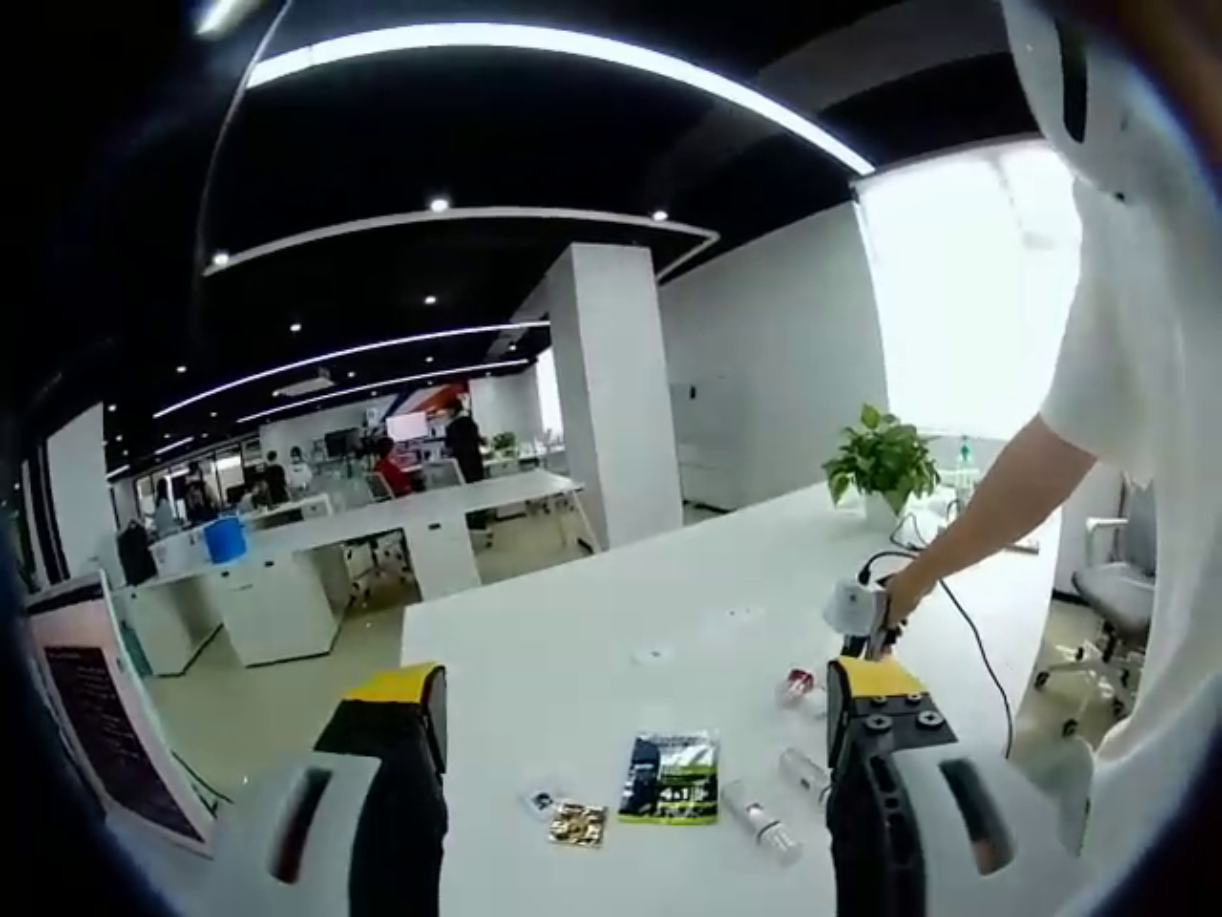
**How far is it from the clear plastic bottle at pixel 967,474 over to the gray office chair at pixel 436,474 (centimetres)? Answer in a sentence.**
The distance is about 408.2 centimeters.

